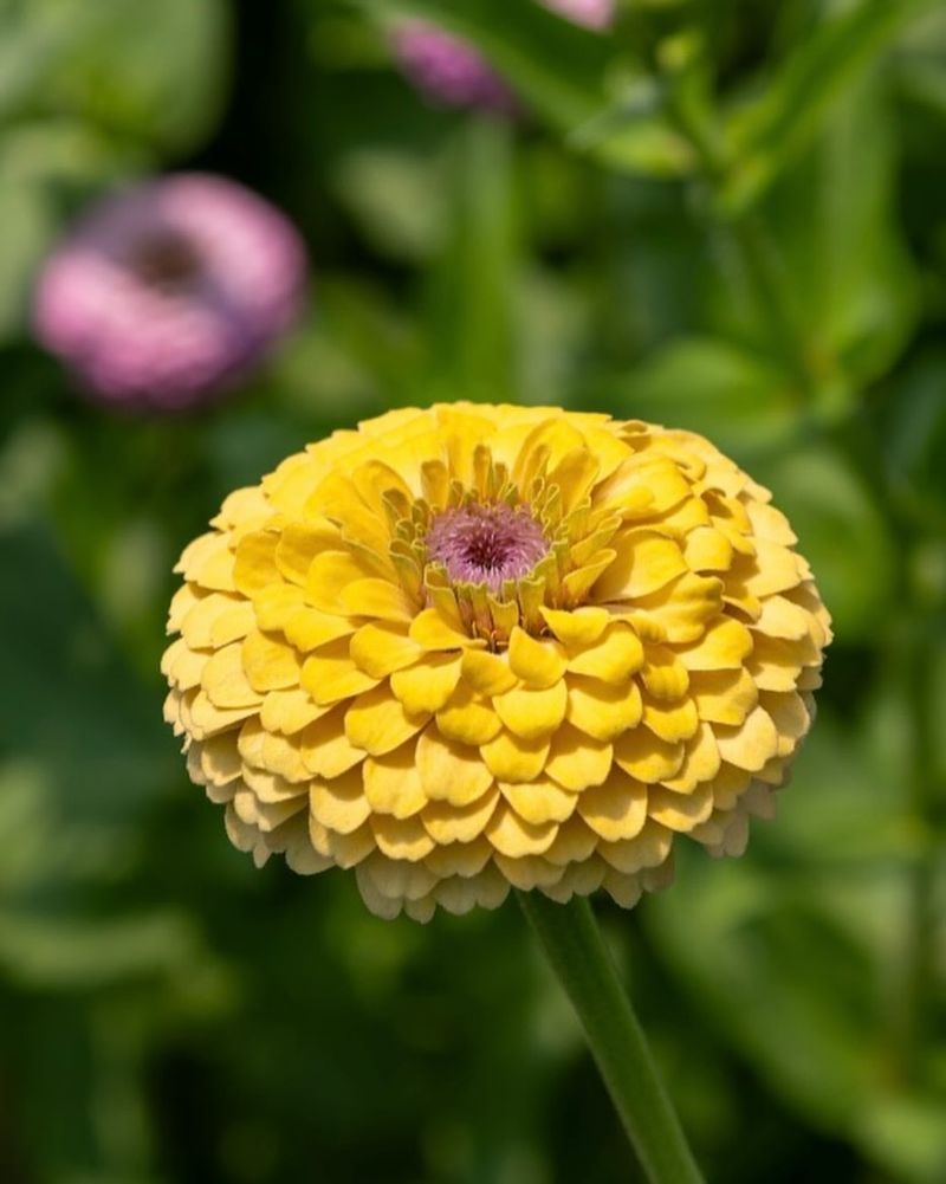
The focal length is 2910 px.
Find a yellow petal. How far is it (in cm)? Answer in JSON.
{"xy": [640, 565], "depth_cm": 35.2}
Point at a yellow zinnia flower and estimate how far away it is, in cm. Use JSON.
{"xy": [494, 657], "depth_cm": 34.4}
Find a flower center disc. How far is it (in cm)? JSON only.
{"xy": [486, 543], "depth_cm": 35.9}
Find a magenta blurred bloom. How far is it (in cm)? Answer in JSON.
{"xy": [169, 289], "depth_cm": 67.8}
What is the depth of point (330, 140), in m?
0.73
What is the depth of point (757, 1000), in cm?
56.1
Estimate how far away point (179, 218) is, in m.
0.70
